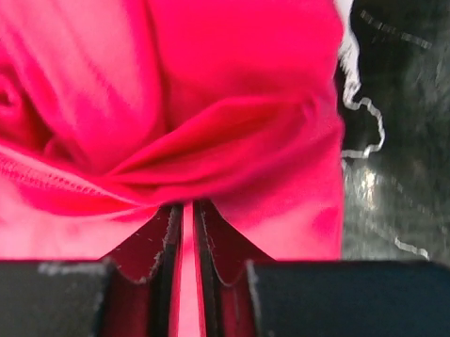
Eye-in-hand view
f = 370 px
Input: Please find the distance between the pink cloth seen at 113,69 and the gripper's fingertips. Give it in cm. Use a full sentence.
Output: Distance from the claw tips to the pink cloth seen at 113,69 is estimated at 5.8cm.
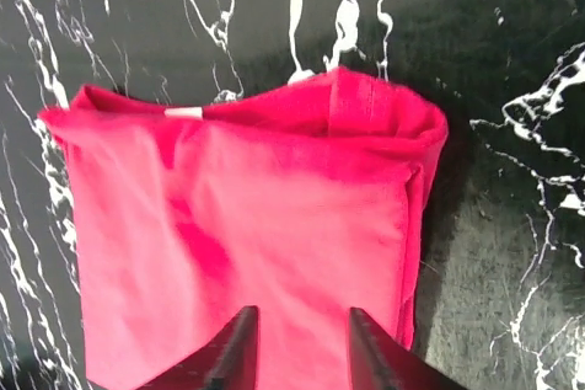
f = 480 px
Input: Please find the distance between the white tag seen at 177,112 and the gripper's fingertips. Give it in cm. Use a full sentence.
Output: Distance from the claw tips to the white tag seen at 177,112 is estimated at 15.9cm.
